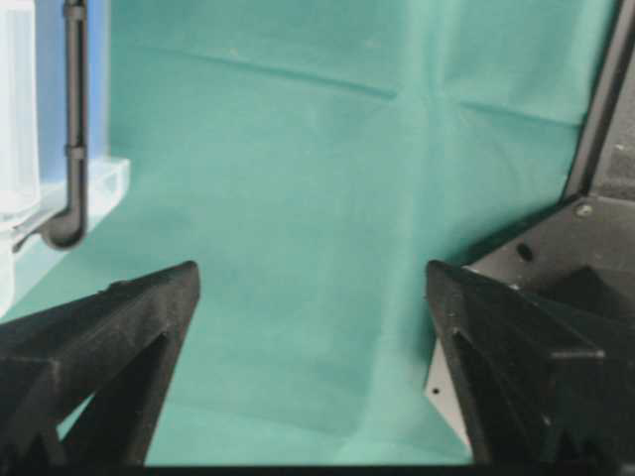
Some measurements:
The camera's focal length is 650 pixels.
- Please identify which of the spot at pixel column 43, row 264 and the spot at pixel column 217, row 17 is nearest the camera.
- That would be the spot at pixel column 43, row 264.
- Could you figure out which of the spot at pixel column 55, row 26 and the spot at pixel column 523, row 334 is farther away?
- The spot at pixel column 55, row 26 is deeper.
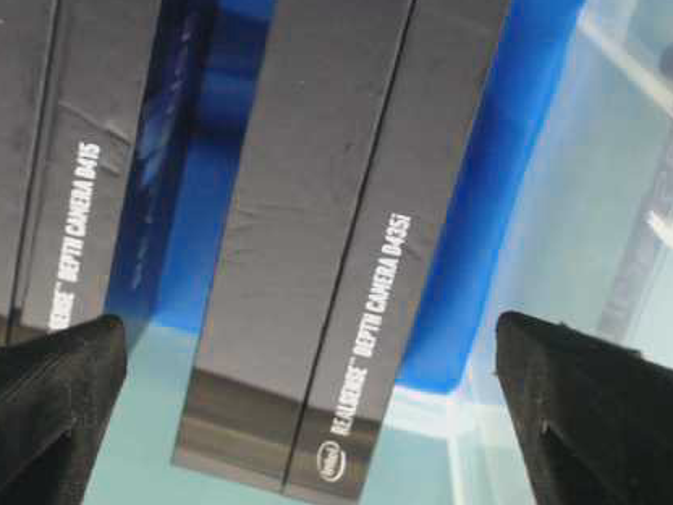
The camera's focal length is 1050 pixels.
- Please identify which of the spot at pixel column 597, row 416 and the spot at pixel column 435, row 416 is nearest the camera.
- That would be the spot at pixel column 597, row 416.
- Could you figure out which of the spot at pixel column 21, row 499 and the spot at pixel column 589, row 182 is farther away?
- The spot at pixel column 589, row 182 is deeper.
